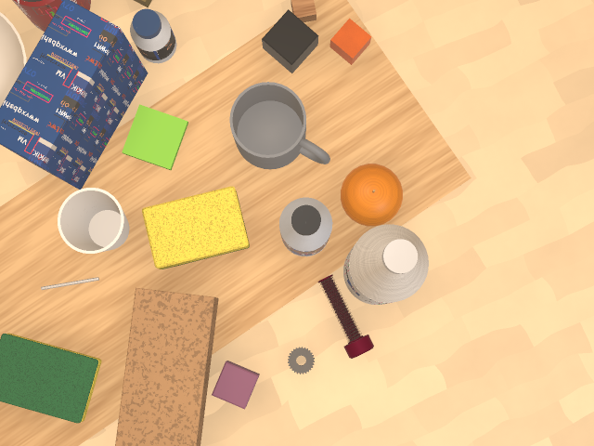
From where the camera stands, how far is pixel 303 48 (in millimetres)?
1236

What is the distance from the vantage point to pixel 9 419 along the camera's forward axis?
1.245 metres

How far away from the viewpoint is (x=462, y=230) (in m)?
1.264

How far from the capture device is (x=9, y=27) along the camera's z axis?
1.251 m

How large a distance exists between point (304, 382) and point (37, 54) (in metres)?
0.466

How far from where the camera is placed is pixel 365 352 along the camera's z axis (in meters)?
1.222

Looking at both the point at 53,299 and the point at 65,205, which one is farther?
the point at 53,299

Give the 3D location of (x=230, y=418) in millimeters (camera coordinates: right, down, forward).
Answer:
(-75, 221, 1246)

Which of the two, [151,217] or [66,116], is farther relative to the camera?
[151,217]

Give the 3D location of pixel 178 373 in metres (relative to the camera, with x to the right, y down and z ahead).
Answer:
(-0.127, 0.162, 1.185)

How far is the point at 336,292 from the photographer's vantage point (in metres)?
1.236

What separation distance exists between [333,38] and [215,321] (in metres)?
0.348

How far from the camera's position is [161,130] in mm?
1264

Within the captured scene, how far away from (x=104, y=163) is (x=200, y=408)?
0.305 meters

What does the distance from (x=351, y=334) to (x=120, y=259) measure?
0.277 metres

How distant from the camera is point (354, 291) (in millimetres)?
1185
